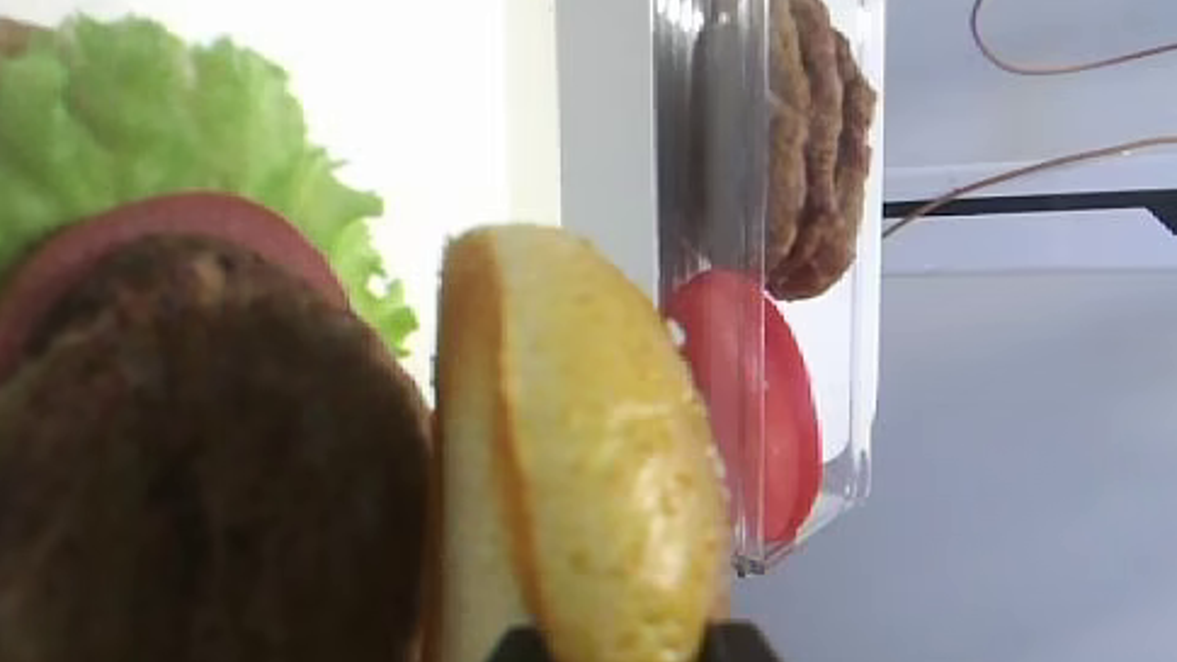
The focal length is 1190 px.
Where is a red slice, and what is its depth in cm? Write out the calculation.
Pixel: (755, 389)
Edge pixels: (711, 270), (802, 523)
Span in the image = √((802 − 711)² + (523 − 270)²) = 269 px
Physical span ≈ 7.6 cm
Distance = focal length × physical span ÷ span in the image = 1190 × 7.6 ÷ 269 = 33.6 cm
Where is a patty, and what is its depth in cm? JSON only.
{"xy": [158, 566], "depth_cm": 13.3}
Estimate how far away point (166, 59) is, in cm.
15.3
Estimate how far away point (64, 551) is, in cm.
12.1
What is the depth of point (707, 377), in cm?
32.3
